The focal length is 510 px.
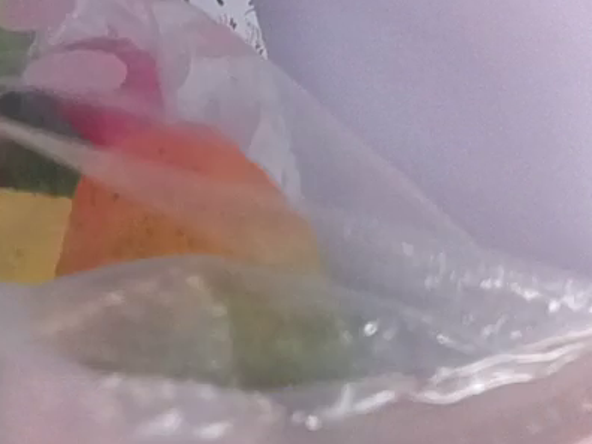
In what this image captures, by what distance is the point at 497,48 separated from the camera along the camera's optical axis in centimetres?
50.0

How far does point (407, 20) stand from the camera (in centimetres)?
52.4

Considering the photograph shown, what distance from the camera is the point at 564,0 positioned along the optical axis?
0.454 metres

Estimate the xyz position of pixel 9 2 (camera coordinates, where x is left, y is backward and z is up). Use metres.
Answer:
(0.163, -0.244, 0.130)

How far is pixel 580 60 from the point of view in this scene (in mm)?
469

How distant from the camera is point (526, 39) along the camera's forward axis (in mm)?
484

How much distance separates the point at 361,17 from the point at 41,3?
1.212 ft

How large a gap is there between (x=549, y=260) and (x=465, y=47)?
263mm

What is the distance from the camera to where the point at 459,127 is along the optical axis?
54.5cm

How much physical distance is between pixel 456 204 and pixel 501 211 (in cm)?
5.4

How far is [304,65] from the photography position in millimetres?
580

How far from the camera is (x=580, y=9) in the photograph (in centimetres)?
45.0

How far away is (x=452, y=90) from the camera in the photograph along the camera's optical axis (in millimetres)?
534

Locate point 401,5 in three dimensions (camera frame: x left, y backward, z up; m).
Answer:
(-0.117, -0.521, 0.238)

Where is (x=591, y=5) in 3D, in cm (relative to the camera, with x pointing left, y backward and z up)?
(-31.0, -44.3, 22.9)
